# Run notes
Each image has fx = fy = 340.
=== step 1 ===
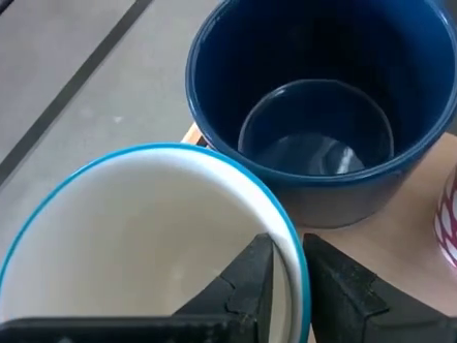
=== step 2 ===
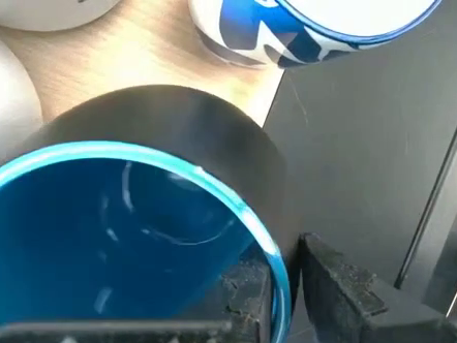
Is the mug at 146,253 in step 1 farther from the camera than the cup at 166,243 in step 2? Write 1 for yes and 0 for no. 0
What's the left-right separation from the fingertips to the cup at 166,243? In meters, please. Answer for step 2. 0.056 meters to the left.
